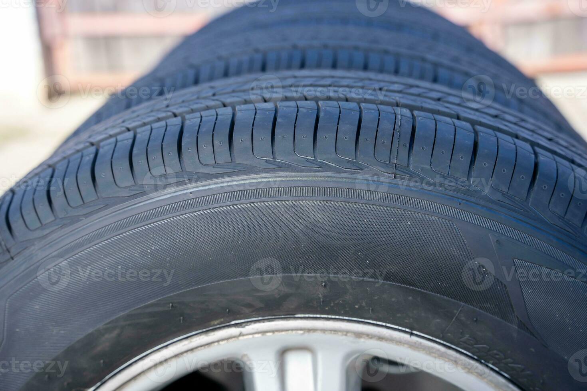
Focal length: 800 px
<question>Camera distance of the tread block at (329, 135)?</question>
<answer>roughly 478 mm</answer>
